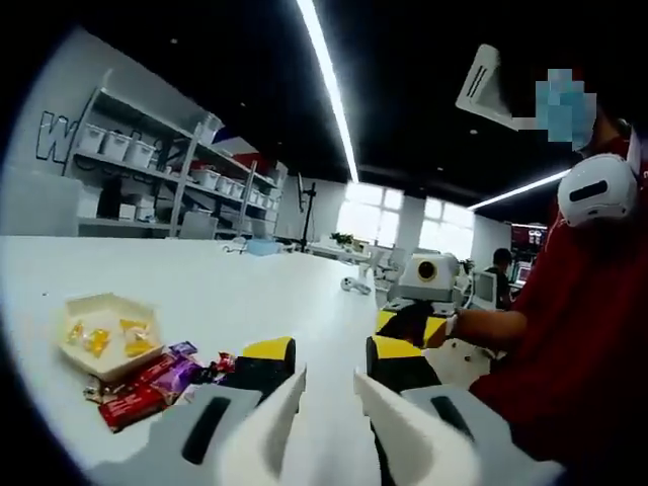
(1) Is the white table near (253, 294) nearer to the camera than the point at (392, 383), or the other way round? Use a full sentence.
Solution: Weighing the point at (392, 383) against the white table near (253, 294) for camera distance, the nearer is the point at (392, 383).
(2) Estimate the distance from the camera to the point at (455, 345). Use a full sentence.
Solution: The point at (455, 345) sits 6.4 ft from the camera.
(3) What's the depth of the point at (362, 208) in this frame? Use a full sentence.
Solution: The distance from the camera to the point at (362, 208) is 18.2 ft.
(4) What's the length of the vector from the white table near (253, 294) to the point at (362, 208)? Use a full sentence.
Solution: The distance separating the white table near (253, 294) and the point at (362, 208) is roughly 17.1 ft.
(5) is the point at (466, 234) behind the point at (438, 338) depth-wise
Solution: yes
